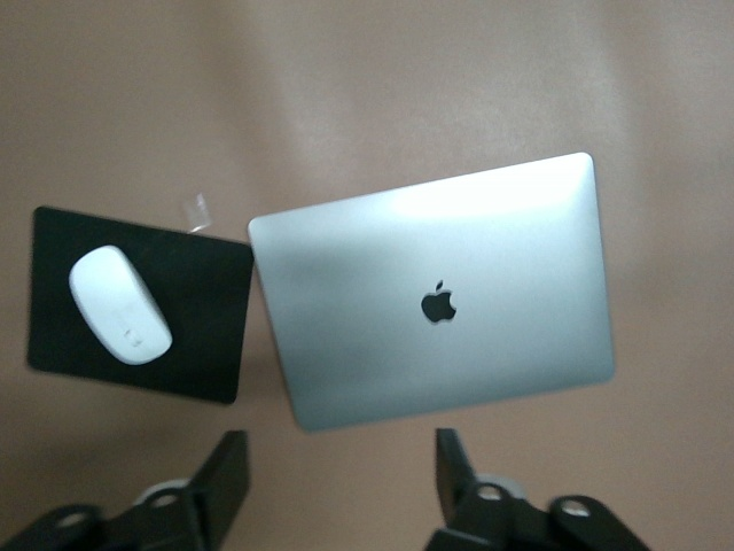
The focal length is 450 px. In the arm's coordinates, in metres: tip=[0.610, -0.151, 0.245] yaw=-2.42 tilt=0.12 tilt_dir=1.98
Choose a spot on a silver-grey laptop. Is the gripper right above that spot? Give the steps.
Silver-grey laptop: pixel (447, 293)
Going straight down, the gripper lands at: (368, 294)
Offset right in the picture ≈ 0.071 m
Offset up in the picture ≈ 0.001 m
Picture right, in the arm's axes = (cos(yaw), sin(yaw)) = (cos(-2.42), sin(-2.42)) = (-0.751, -0.661)
Picture up, in the arm's axes = (-sin(yaw), cos(yaw)) = (0.661, -0.751)
Move = offset right × picture right + offset up × picture up = 0.071 × (-0.751, -0.661) + 0.001 × (0.661, -0.751) = (-0.053, -0.048) m
New position = tip + move = (0.610, -0.151) + (-0.053, -0.048) = (0.557, -0.199) m
Length of the move = √((-0.053)² + (-0.048)²) = 0.072 m
Lined up (within 0.02 m)? 0.072 ≥ 0.02, so no
